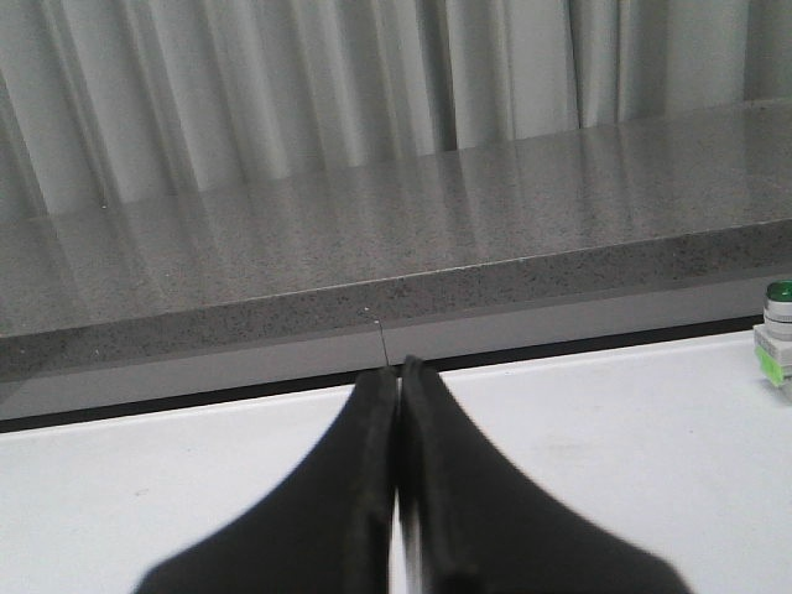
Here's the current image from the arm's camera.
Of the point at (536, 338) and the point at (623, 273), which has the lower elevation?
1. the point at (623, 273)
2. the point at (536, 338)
2
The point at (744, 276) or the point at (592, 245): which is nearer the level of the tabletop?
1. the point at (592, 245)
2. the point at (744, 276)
2
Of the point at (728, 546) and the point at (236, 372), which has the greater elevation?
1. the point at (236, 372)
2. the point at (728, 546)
1
